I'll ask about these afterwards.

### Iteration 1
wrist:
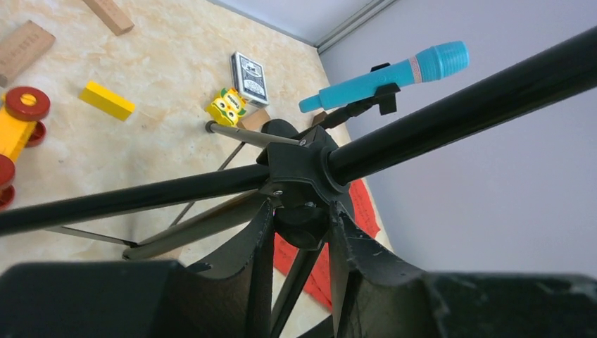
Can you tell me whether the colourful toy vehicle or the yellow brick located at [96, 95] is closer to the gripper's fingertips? the yellow brick
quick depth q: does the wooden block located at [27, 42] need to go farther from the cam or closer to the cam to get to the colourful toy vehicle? farther
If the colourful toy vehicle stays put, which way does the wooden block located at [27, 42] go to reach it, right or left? right

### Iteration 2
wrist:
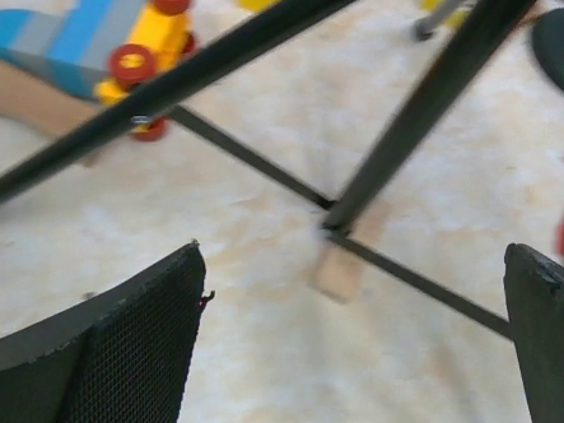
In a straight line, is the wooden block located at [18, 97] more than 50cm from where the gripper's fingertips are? no
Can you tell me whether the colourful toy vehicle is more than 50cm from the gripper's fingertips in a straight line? no

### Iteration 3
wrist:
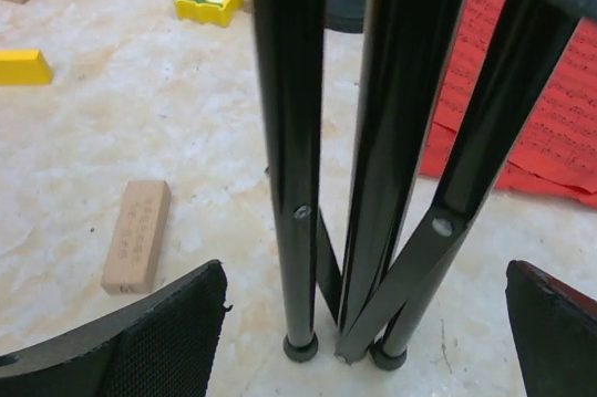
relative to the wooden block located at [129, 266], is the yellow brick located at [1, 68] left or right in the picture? left
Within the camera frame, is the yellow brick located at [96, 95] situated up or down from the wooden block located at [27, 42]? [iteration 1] down
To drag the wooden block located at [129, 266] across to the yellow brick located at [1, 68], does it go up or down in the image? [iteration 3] up
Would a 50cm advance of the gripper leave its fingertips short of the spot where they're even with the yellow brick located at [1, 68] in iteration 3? no
